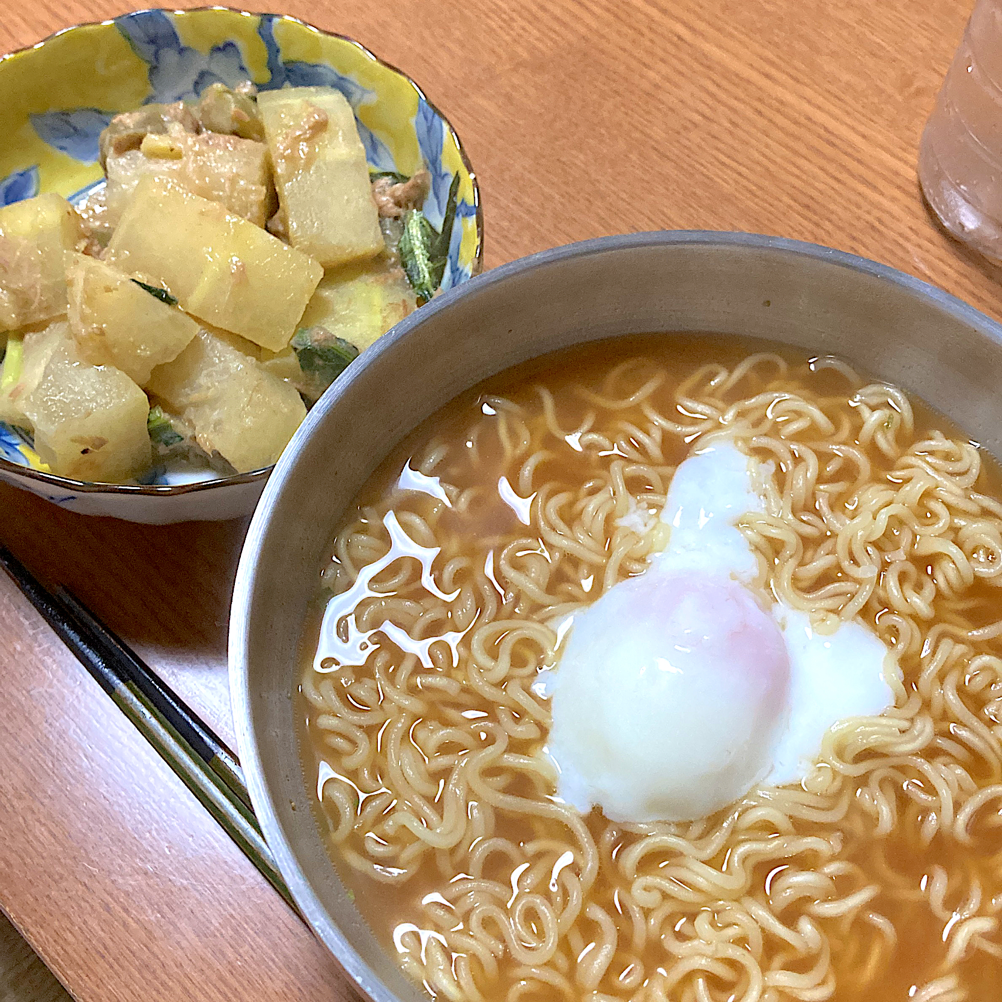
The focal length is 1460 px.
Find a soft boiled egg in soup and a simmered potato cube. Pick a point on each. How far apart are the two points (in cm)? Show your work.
Soft boiled egg in soup: pixel (703, 667), depth ≈ 32.0 cm
Simmered potato cube: pixel (214, 262), depth ≈ 34.8 cm
Difference across the image ≈ 14.6 cm
Depth difference = 34.8 − 32.0 = 2.8 cm
Distance = √(difference across the image² + depth difference²) = √(14.6² + 2.8²) = 14.9 cm
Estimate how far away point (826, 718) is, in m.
0.324
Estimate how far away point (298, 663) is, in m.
0.324
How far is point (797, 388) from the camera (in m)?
0.352
